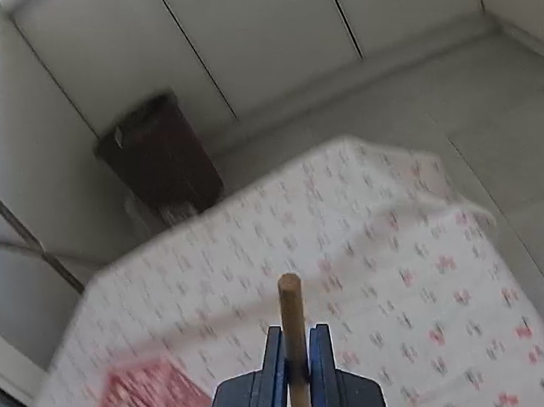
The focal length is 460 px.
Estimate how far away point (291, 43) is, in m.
1.19
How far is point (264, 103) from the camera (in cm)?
129.9
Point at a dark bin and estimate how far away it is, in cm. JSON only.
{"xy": [155, 152], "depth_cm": 104.6}
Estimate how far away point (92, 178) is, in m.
1.18
